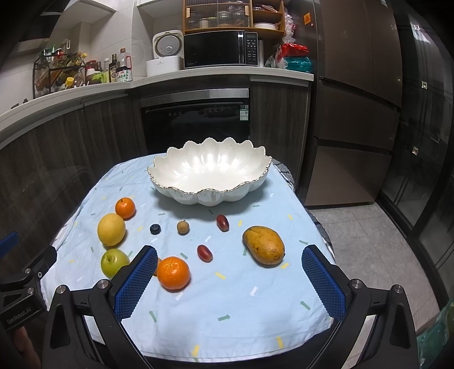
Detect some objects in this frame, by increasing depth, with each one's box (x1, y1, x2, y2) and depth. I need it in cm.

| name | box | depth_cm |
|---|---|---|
| green apple | [101, 249, 130, 279] | 19.1 |
| orange fruit | [156, 256, 190, 290] | 19.4 |
| yellow mango | [242, 226, 285, 265] | 22.8 |
| yellow lemon | [97, 213, 126, 247] | 24.3 |
| blueberry | [150, 224, 161, 235] | 29.0 |
| orange fruit | [115, 197, 136, 219] | 31.2 |
| white scalloped bowl | [148, 137, 272, 206] | 47.3 |
| black oven | [140, 89, 250, 154] | 83.8 |

